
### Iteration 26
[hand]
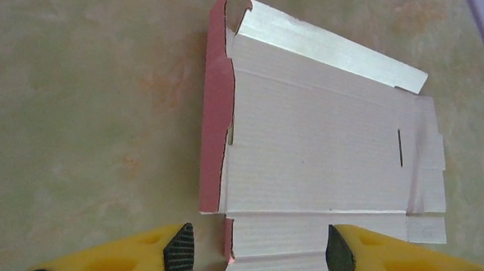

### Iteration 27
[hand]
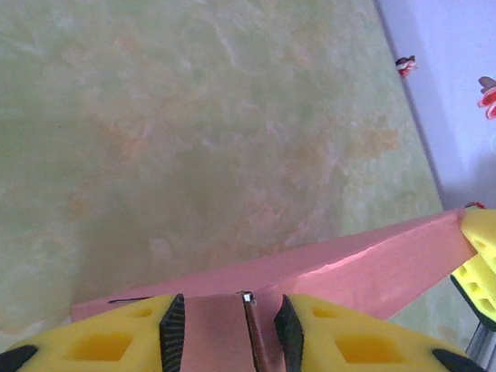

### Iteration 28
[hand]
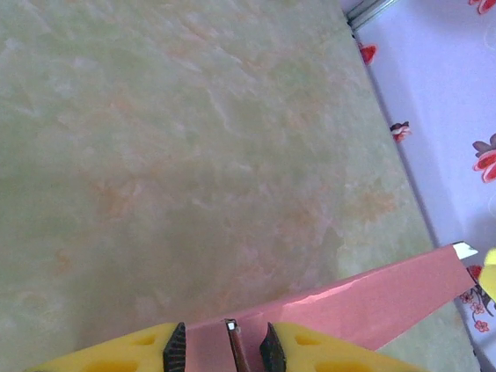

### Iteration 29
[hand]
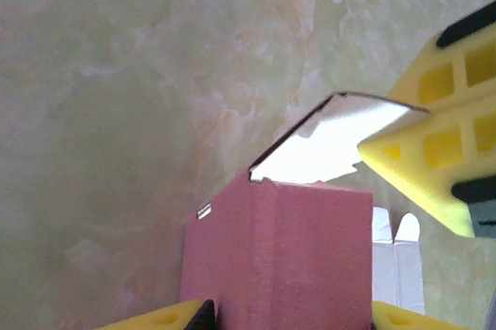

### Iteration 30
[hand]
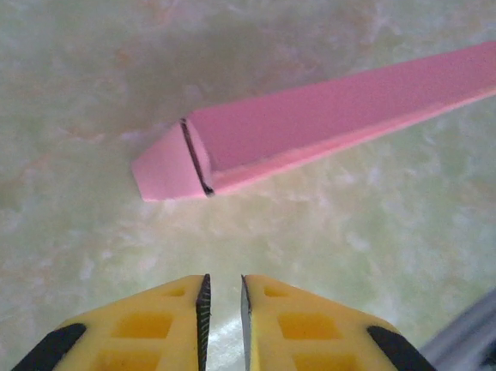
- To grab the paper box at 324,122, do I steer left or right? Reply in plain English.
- Easy: right.
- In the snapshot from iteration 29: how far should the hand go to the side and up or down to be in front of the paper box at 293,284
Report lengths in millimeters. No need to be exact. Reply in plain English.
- 2 mm right and 20 mm up should do it.
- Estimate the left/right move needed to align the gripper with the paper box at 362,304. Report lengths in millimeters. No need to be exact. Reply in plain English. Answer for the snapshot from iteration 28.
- Should be 52 mm right.
